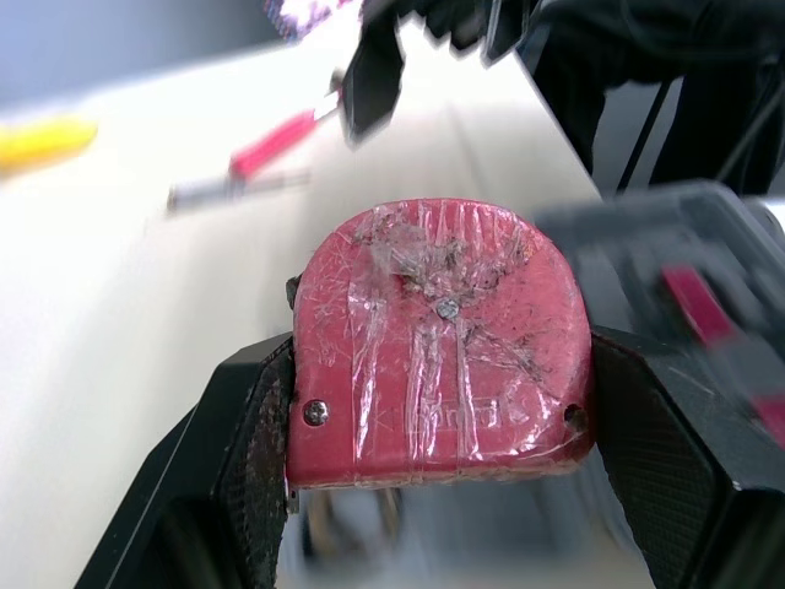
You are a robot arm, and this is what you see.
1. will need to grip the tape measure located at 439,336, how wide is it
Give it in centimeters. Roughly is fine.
6
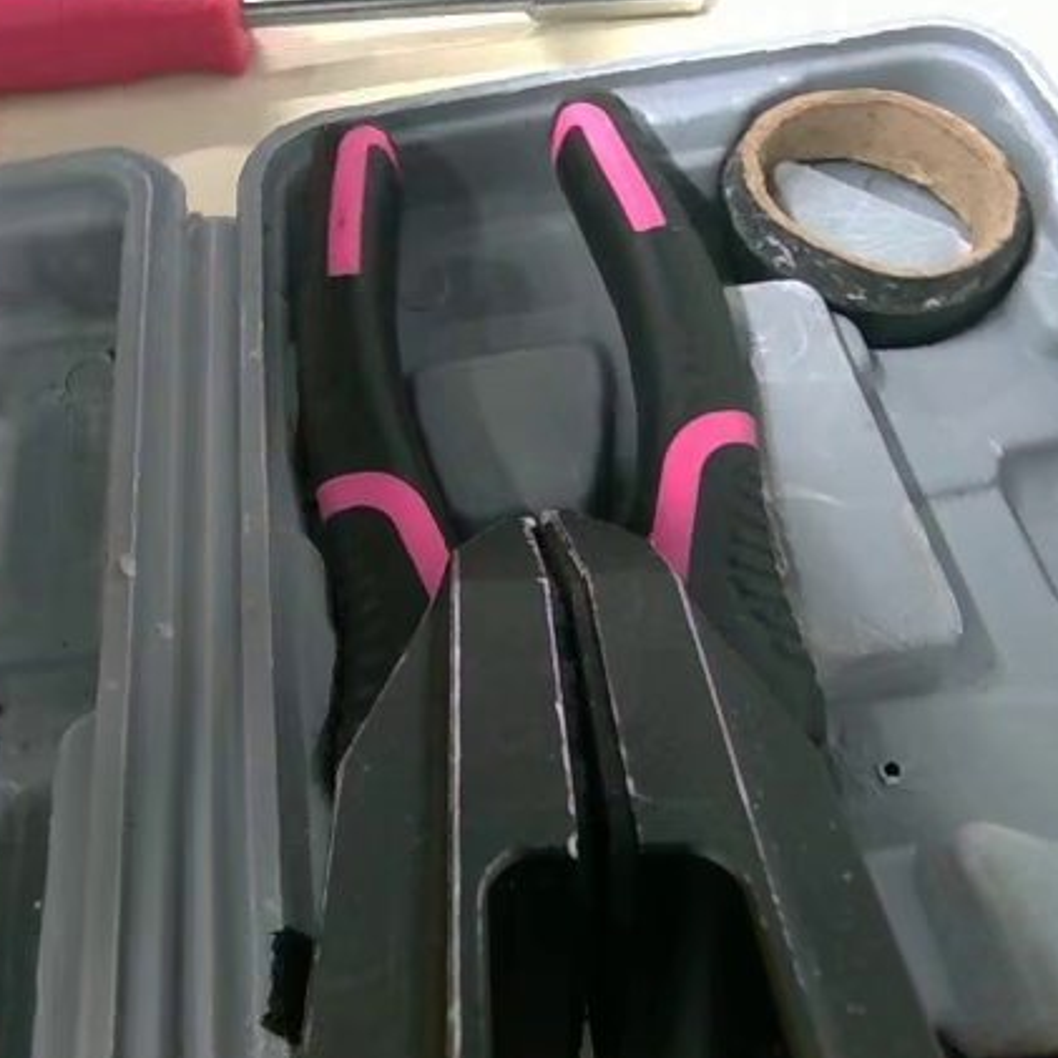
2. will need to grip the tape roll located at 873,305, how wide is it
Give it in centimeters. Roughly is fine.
4
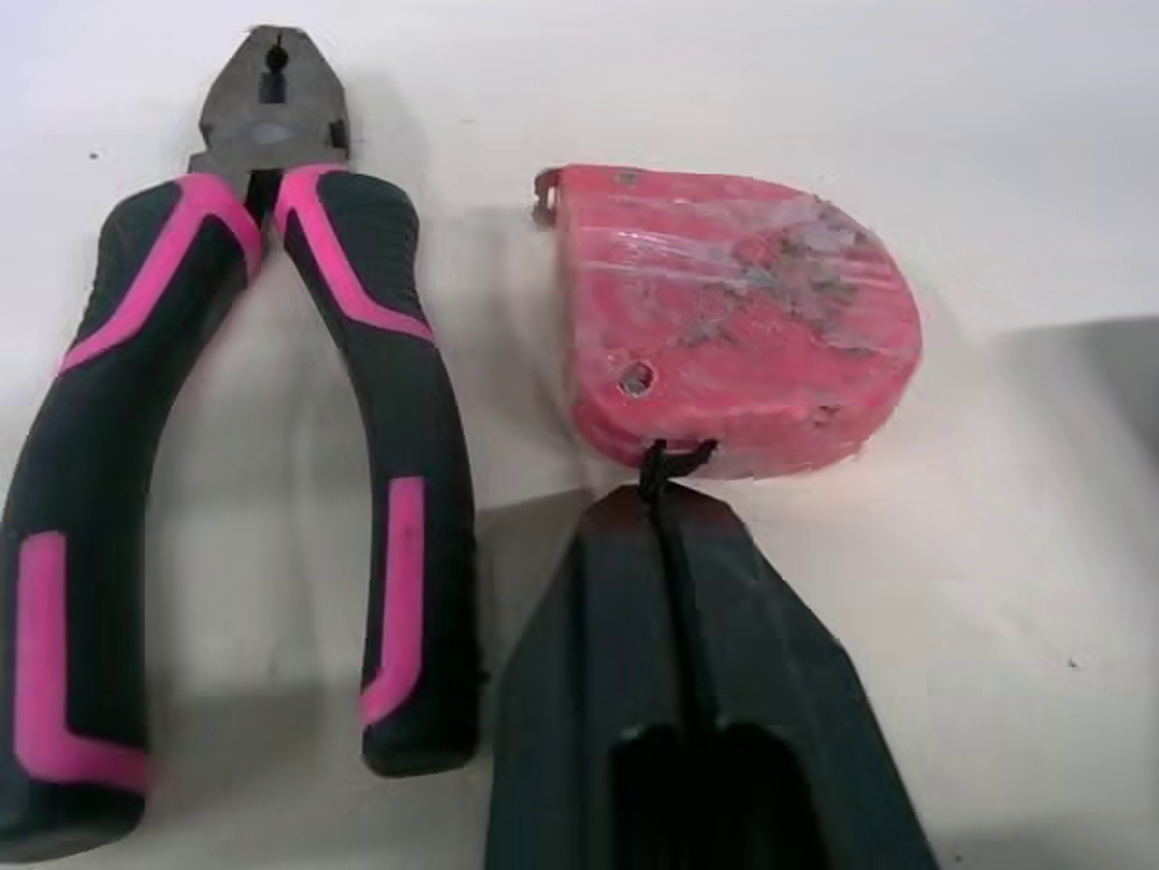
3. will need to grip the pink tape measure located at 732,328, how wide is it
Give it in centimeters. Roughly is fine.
5
